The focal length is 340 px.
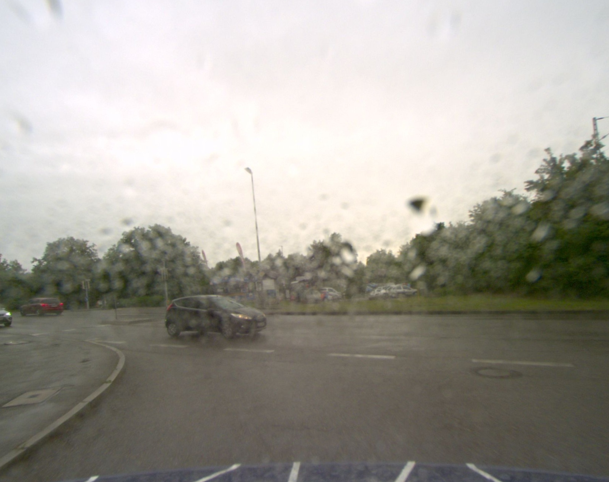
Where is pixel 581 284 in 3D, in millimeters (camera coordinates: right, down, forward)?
(14475, 2339, 17926)

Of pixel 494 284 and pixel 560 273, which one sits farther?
pixel 494 284

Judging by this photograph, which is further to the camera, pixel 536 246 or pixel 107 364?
pixel 536 246

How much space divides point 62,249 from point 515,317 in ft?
222

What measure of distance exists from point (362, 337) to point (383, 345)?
4.86 ft

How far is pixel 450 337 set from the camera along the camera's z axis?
10.4 m

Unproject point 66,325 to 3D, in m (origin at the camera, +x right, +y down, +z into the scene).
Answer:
(-14.34, 5.07, 19.50)

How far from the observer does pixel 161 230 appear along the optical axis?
54041mm

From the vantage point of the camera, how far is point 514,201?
43.3 metres

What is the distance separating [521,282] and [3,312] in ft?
104

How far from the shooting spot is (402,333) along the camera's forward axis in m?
11.6

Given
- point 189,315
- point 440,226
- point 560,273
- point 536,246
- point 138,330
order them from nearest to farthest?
point 189,315
point 138,330
point 560,273
point 536,246
point 440,226

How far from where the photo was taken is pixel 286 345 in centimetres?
974

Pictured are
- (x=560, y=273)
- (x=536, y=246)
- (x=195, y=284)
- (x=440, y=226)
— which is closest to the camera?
(x=560, y=273)

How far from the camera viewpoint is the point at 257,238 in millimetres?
24634

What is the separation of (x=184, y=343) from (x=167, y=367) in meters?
3.60

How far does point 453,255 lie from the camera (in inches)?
1365

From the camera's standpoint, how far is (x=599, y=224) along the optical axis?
63.6 ft

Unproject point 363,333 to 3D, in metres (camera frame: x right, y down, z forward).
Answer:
(2.08, 3.31, 11.72)

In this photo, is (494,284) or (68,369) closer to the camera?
(68,369)

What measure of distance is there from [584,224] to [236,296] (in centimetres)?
2889

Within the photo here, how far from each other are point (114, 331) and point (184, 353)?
8.70 meters

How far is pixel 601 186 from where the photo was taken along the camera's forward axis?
21.4 meters
